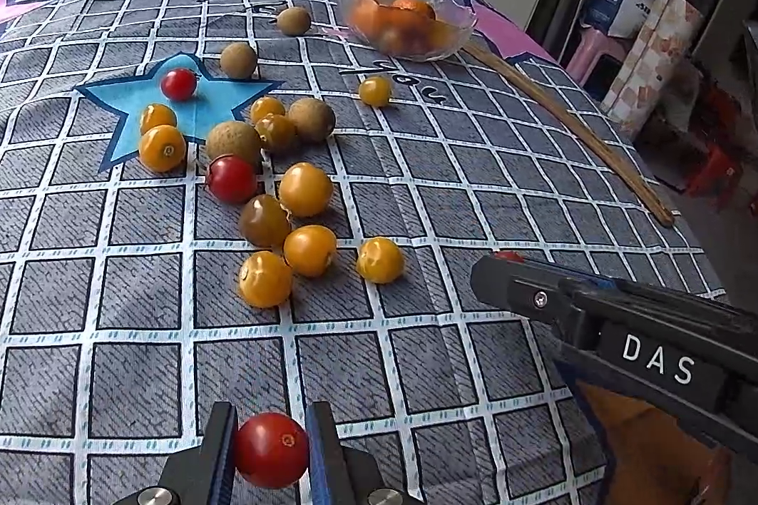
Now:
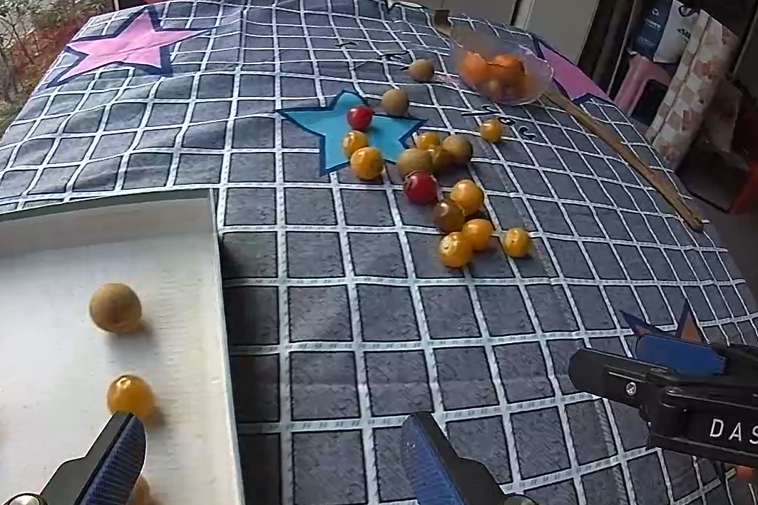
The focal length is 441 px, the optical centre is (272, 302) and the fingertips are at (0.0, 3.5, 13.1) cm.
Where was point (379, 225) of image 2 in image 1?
[158, 243]
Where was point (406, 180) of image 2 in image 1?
[211, 168]
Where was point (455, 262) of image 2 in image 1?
[261, 299]
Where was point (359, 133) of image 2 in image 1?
[165, 105]
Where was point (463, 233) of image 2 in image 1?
[283, 250]
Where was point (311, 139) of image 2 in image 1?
[110, 120]
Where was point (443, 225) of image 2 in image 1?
[254, 237]
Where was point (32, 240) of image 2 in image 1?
out of view
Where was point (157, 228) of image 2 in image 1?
out of view
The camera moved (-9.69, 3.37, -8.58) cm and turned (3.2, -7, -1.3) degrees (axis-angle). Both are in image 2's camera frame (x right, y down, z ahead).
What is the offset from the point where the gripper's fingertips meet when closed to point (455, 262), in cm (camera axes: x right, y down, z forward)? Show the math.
Match in image 1: (261, 299)
Lens distortion: too large to triangulate
Depth: about 25.4 cm
Right of the camera: about 11.3 cm
Down from the camera: about -2.5 cm
From the fingertips = (right, down, depth) - fingertips = (11.3, -2.5, 25.4) - (0.0, 3.5, 13.1) = (11.3, -6.0, 12.3) cm
If I closed now, would that point be between the fingertips? no
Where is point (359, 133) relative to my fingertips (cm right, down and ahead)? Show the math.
Match in image 1: (165, 105)
Lens distortion: too large to triangulate
Depth: about 31.3 cm
Right of the camera: about 6.6 cm
Down from the camera: about -12.9 cm
From the fingertips = (right, down, depth) - fingertips = (6.6, -12.9, 31.3) - (0.0, 3.5, 13.1) = (6.6, -16.4, 18.2) cm
If I closed now, would that point be between the fingertips? no
